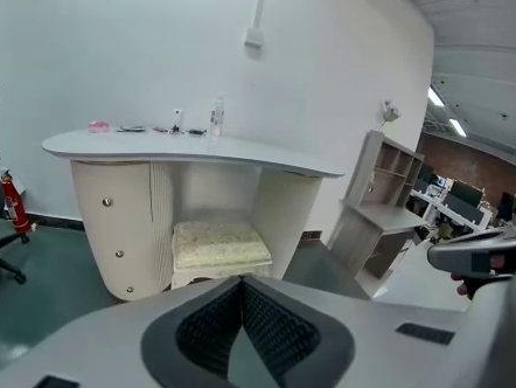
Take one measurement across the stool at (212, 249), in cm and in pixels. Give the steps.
Actual size ≈ 33.0 cm
Endpoints: (173, 255), (264, 243)
Size in the image = √((264 - 173)² + (255 - 243)²) = 92 px
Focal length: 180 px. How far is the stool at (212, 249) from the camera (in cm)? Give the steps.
Depth = focal length · actual size / size in the image = 180 · 33.0 / 92 = 64.6 cm
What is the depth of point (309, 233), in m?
1.397
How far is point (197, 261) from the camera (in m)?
0.531
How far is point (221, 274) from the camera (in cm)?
57.4
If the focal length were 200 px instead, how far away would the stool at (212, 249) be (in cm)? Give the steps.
Depth = focal length · actual size / size in the image = 200 · 33.0 / 92 = 71.7 cm
